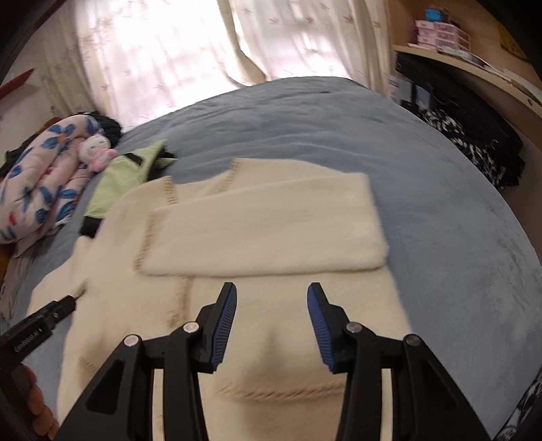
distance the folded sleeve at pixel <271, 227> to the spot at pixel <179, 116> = 92.6 cm.
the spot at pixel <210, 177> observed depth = 42.3 cm.
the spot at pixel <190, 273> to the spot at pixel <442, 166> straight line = 52.4 cm.
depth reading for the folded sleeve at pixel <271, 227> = 29.0 cm.
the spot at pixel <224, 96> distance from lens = 90.0 cm.
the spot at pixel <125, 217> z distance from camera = 36.3 cm.
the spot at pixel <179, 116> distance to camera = 84.9 cm.
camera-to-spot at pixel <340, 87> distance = 70.2 cm.
